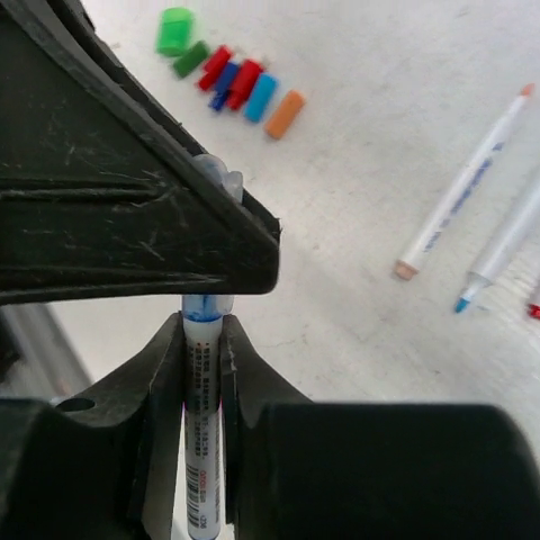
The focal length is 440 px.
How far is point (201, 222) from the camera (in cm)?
9.7
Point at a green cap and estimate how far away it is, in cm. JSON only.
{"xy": [176, 21], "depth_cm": 34.0}
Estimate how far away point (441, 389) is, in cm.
22.5
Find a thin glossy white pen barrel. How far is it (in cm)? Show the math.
Position in the image: (414, 258)
Opposite edges: (400, 277), (532, 85)
Span in the image = √((532 − 400)² + (277 − 85)²) = 233 px
True span ≈ 11.4 cm
Depth = focal length × true span ÷ span in the image = 440 × 11.4 ÷ 233 = 21.5 cm
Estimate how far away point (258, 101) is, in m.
0.296
